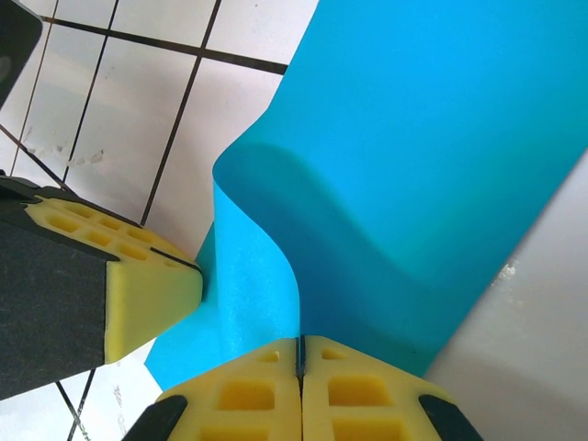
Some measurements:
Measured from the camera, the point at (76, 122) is 0.233 m away.
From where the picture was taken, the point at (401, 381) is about 0.067 m away.
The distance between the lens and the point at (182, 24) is 0.174 m.
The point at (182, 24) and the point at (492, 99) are 0.149 m apart.
